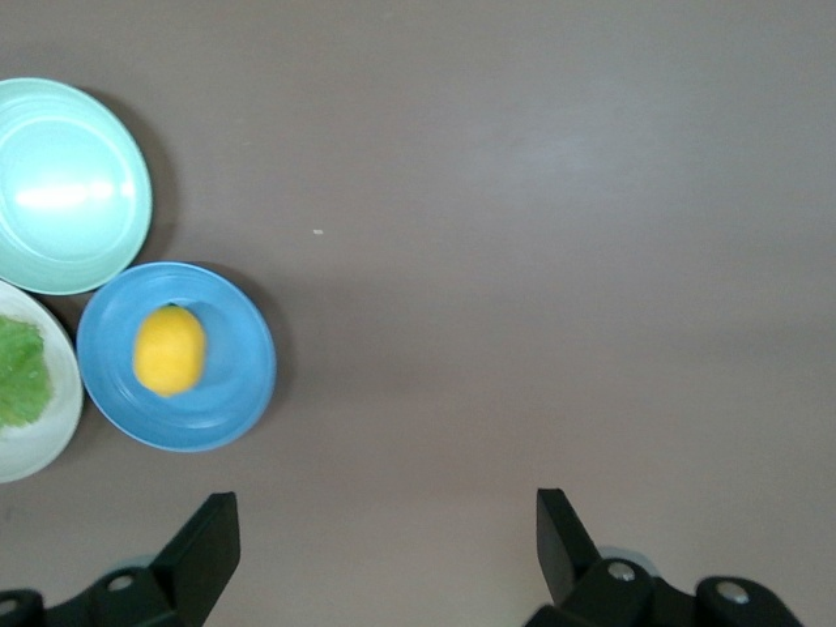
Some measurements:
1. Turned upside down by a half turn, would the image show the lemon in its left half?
no
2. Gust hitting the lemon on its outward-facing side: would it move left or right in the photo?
right
